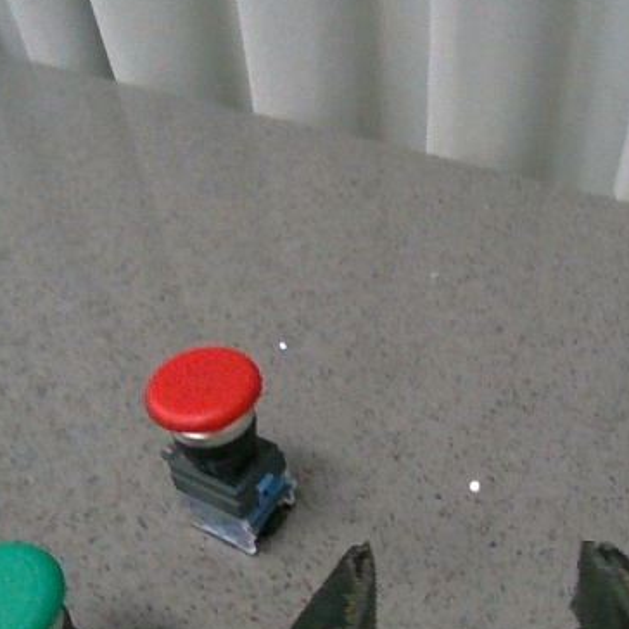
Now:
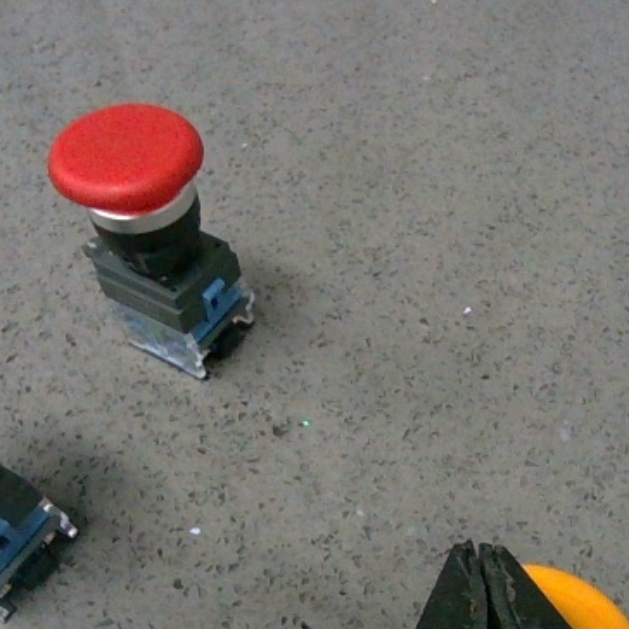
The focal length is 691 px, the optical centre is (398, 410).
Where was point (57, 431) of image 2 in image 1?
[132, 604]
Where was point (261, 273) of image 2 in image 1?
[300, 459]
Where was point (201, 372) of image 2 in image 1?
[252, 549]
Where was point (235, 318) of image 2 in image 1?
[281, 501]
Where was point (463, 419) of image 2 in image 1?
[475, 583]
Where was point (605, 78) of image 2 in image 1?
[583, 275]
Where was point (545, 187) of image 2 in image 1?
[536, 373]
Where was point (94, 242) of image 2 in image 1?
[170, 448]
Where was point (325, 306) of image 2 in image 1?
[354, 486]
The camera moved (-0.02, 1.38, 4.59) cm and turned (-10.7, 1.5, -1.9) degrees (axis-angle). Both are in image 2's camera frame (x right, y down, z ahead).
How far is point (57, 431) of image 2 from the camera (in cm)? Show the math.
In image 1: (132, 604)
Lens distortion: small
With the camera's turn undone = (132, 604) rotated by (10.7, -1.5, 1.9) degrees = (116, 463)
Shift in x = 116 − 57 = 59 px
Pixels from centre = 116 − 398 = -282 px
Depth = (focal length × move right − pixels from centre × move ahead) / shift = (691 × (-0.02) − (-282) × 4.59) / 59 = (-13.82 − (-1294.38)) / 59 = 1280.56 / 59 = 21.7 cm
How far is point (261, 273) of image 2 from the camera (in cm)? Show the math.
In image 1: (300, 459)
Lens distortion: small
With the camera's turn undone = (300, 459) rotated by (10.7, -1.5, 1.9) degrees = (281, 326)
Shift in y = 326 − 273 = 53 px
Pixels from centre = 326 − 410 = -84 px
Depth = (focal length × move down − pixels from centre × move ahead) / shift = (691 × 1.38 − (-84) × 4.59) / 53 = (953.58 − (-385.56)) / 53 = 1339.14 / 53 = 25.3 cm
